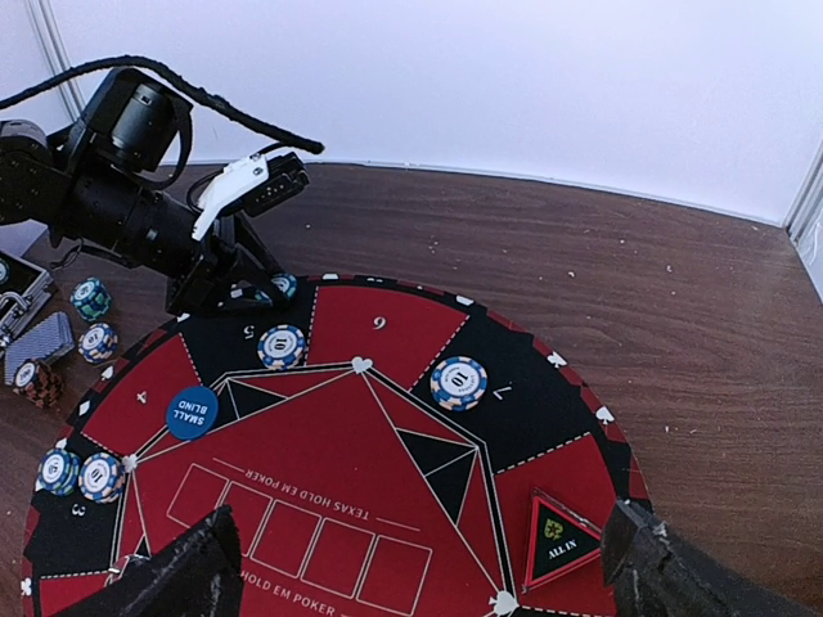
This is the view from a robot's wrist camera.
Q: So is the blue button closer to the fingertips, or the chip near <458, 382>?
A: the chip
Q: tcp to the triangle near <430, 453> along the approach axis, how far
Use centimetres.
A: about 15.9 cm
Q: Does the direction the gripper faces take it within 5 cm of the triangle near <430, 453>?
A: no
